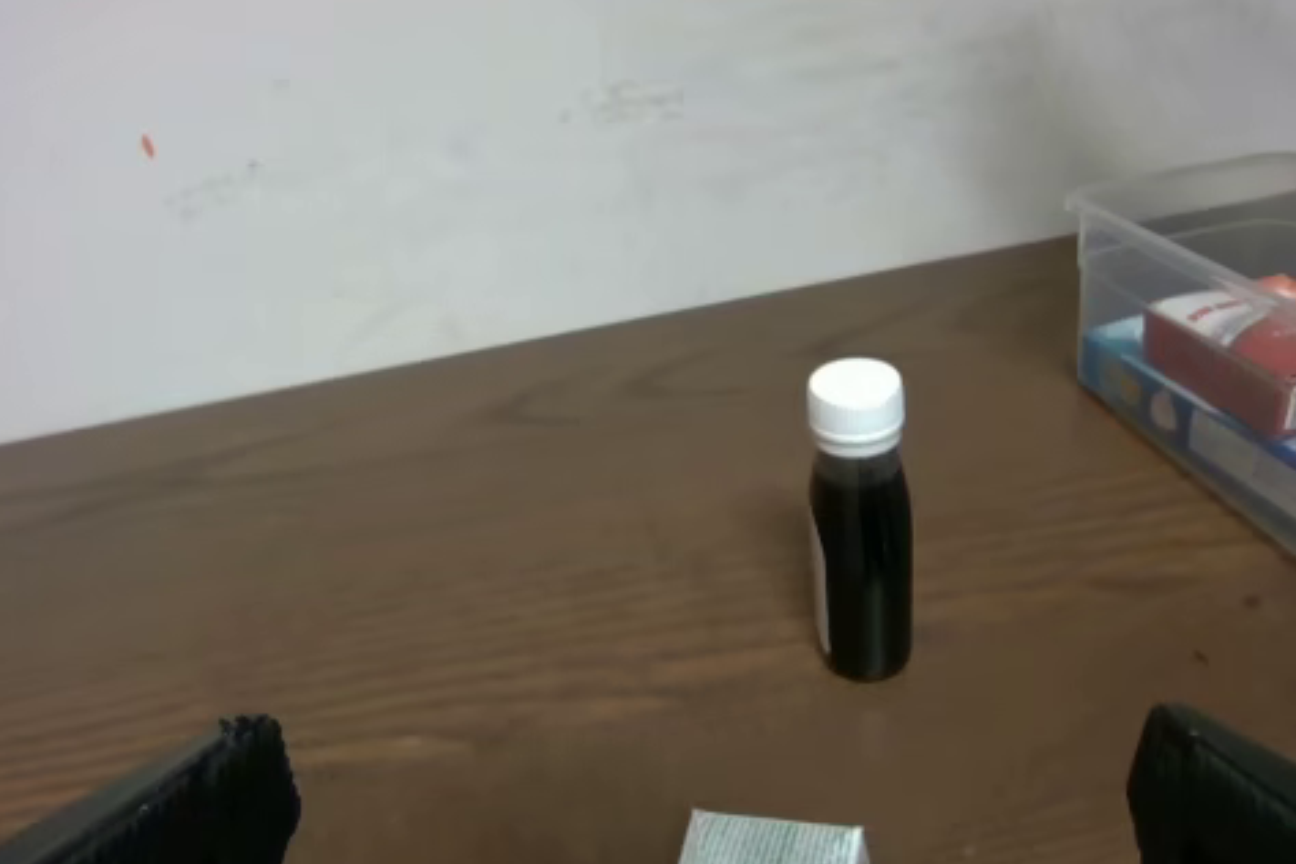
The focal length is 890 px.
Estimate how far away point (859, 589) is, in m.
0.30
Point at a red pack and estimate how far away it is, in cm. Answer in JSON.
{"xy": [1220, 345], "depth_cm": 36.0}
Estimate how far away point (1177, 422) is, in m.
0.40
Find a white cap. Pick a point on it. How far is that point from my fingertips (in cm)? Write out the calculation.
Where the fingertips would meet: pixel (681, 756), depth ≈ 9.5 cm
White cap: pixel (857, 384), depth ≈ 27.8 cm
Forward = object depth − fingertip depth = 27.8 − 9.5 = 18.3 cm
Right of the fingertips ≈ 5.3 cm
Down from the fingertips ≈ -5.2 cm
Distance = √(forward² + right² + down²) = √(18.3² + 5.3² + (-5.2)²) = 19.7 cm
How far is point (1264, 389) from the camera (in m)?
0.34
